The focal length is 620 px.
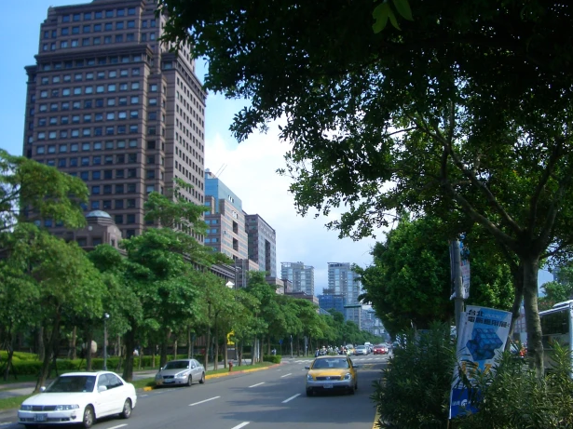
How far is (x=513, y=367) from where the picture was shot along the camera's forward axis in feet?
21.7

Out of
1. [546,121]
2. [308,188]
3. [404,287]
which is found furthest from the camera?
[404,287]

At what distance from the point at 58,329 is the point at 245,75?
2074 centimetres

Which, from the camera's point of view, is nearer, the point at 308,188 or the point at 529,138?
the point at 529,138

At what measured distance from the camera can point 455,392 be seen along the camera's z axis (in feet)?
22.9

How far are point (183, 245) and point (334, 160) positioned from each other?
2584 centimetres

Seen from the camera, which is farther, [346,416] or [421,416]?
[346,416]

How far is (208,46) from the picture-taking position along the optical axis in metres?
7.16

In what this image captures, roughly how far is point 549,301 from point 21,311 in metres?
42.3

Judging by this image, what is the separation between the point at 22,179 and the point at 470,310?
51.2 ft

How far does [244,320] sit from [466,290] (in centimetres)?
3756

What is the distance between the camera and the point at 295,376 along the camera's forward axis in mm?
38453

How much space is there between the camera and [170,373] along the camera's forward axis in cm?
3143

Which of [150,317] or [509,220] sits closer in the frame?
[509,220]

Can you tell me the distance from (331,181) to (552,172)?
375 centimetres

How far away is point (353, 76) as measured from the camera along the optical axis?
8226 mm

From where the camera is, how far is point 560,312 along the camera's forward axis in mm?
21400

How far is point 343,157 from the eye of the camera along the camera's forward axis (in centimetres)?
843

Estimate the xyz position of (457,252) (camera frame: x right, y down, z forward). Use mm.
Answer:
(3322, 744, 12010)

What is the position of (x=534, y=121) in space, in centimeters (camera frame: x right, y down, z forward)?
(307, -115, 765)

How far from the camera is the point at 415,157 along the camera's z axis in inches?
446

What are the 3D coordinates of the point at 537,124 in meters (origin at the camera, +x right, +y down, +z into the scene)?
(3.18, -1.14, 7.84)

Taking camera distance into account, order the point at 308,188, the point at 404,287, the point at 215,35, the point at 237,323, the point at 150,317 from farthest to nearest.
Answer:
1. the point at 237,323
2. the point at 150,317
3. the point at 404,287
4. the point at 308,188
5. the point at 215,35
